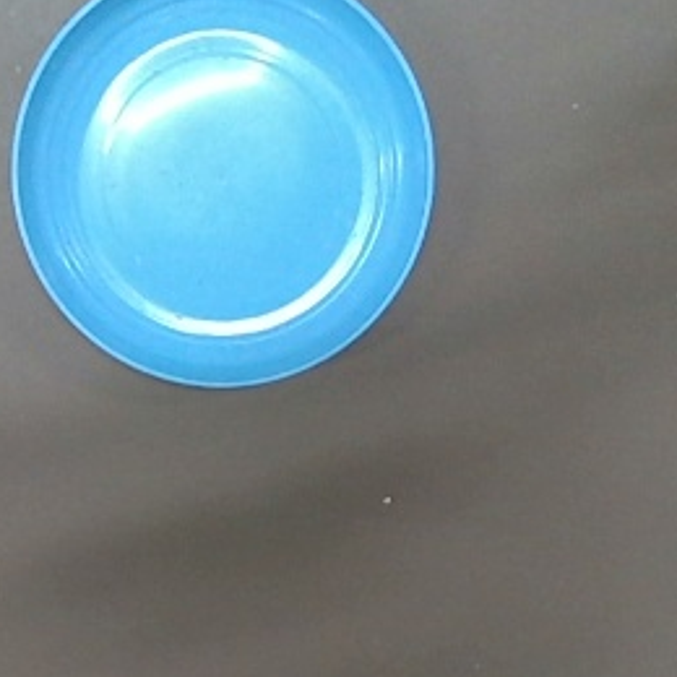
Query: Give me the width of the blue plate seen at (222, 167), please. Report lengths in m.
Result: 0.197 m.
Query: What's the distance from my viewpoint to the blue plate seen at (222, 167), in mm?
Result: 489 mm.
